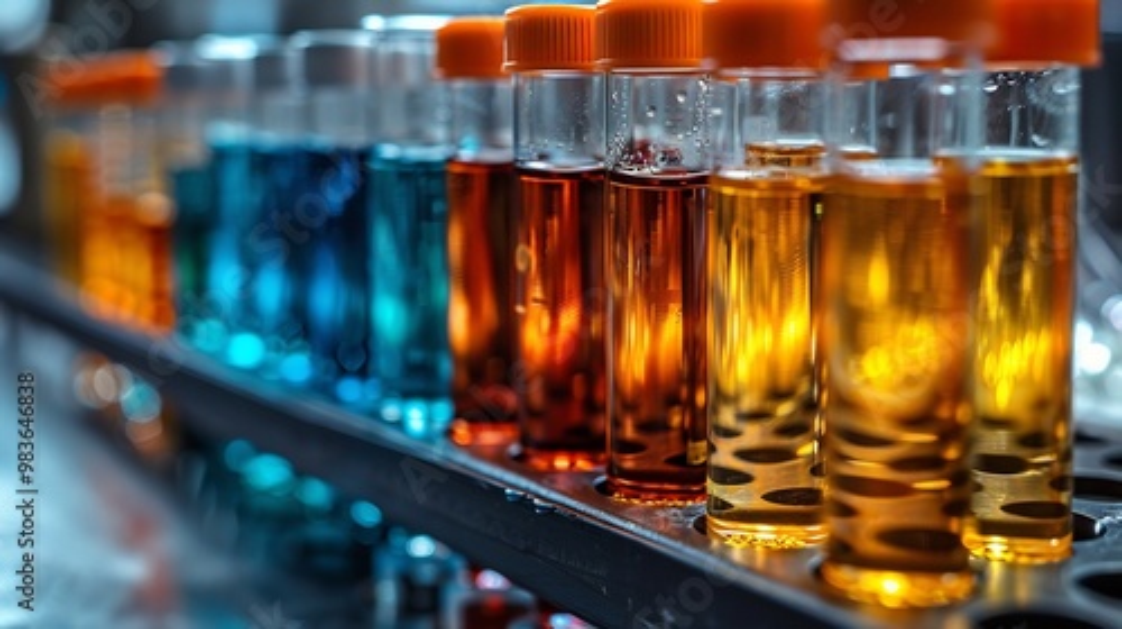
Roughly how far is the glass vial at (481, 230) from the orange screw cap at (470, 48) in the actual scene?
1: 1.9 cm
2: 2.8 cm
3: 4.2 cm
3
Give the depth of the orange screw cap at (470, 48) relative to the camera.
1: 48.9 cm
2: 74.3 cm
1
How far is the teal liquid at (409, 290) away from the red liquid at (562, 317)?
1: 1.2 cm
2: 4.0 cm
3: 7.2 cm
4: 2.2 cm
3
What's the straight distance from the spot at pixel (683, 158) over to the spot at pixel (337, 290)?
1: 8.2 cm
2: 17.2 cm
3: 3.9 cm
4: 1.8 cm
2
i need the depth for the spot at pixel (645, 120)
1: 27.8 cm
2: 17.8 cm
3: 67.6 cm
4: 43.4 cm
4
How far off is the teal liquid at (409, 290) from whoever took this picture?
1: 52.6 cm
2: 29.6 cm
1
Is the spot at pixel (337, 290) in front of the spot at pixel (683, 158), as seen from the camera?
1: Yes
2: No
2
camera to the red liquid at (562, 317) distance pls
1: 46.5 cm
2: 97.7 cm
1
